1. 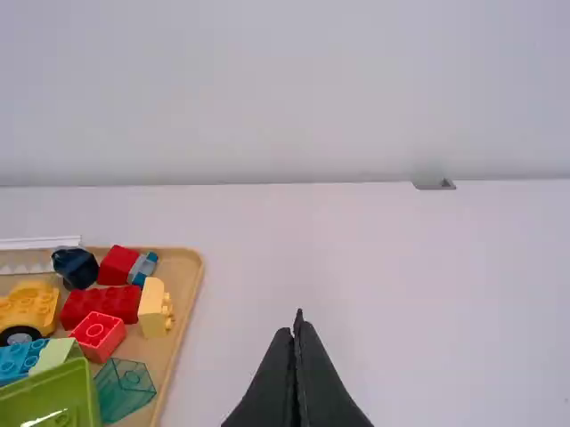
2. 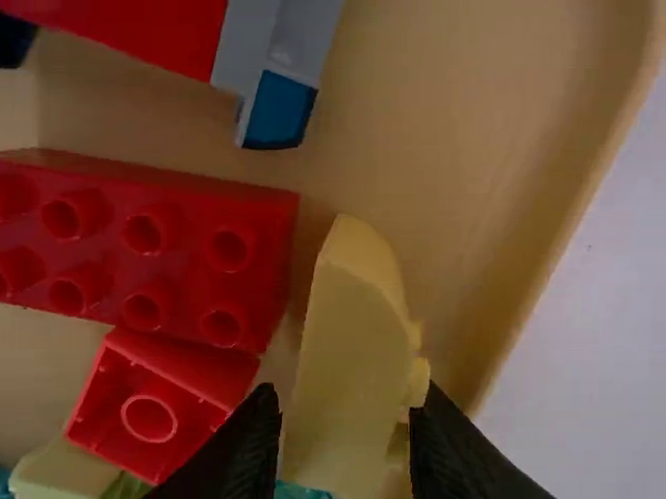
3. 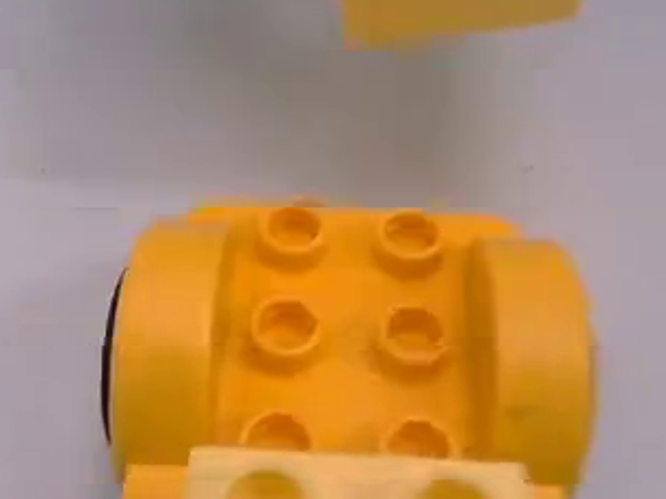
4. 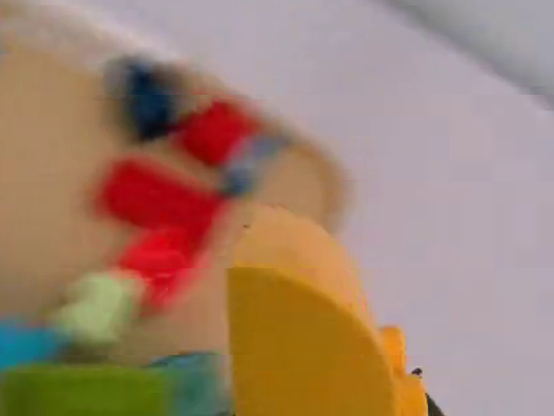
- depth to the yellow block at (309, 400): 6.6 centimeters
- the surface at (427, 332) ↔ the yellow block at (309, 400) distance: 27.0 centimeters
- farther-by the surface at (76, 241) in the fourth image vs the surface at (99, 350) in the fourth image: 4.1 centimeters
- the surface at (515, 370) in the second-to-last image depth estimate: 9.6 centimeters
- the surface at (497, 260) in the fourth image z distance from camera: 35.7 centimeters
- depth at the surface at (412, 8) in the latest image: 46.8 centimeters
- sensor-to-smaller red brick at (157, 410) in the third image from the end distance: 9.2 centimeters
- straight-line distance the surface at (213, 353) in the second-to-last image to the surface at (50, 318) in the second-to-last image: 4.7 centimeters
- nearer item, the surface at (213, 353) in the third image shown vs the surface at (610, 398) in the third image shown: the surface at (213, 353) in the third image shown
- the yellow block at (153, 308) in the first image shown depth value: 30.0 centimeters
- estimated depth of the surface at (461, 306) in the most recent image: 33.2 centimeters
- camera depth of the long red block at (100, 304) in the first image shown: 31.7 centimeters
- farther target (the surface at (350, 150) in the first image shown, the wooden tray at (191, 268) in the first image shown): the surface at (350, 150) in the first image shown
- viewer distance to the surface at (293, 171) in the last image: 34.3 centimeters
